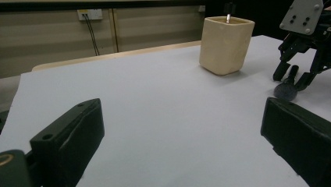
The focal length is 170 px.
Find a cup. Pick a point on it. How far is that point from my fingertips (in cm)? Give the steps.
Where the fingertips would meet: at (181, 103), depth: about 11.2 cm
Cup: at (225, 44), depth: about 32.2 cm
Forward = object depth - fingertip depth = 32.2 - 11.2 = 21.0 cm
Right of the fingertips: about 10.6 cm
Down from the fingertips: about -10.1 cm
Distance = sqrt(forward^2 + right^2 + down^2) = sqrt(21.0^2 + 10.6^2 + (-10.1)^2) = 25.6 cm
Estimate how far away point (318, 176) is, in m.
0.063
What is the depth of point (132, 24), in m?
1.489
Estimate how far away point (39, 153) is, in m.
0.056
